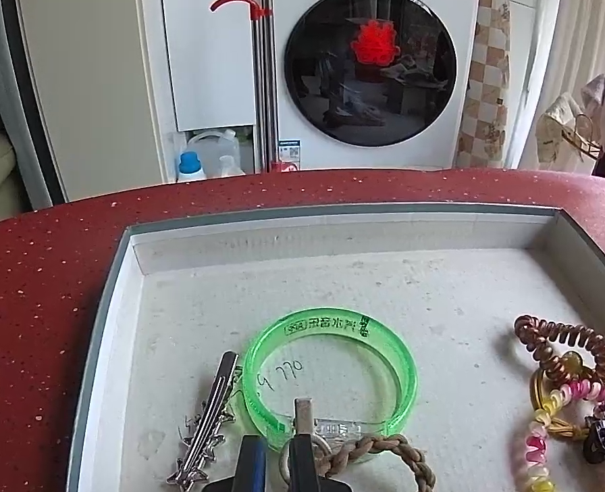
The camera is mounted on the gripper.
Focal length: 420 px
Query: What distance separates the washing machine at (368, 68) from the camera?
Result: That's 109.8cm.
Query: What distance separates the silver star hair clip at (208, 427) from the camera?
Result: That's 15.1cm.
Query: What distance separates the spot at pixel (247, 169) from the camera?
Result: That's 122.6cm.
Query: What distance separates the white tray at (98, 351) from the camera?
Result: That's 15.5cm.
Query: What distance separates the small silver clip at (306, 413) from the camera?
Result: That's 13.4cm.
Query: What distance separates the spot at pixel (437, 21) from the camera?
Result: That's 102.5cm.
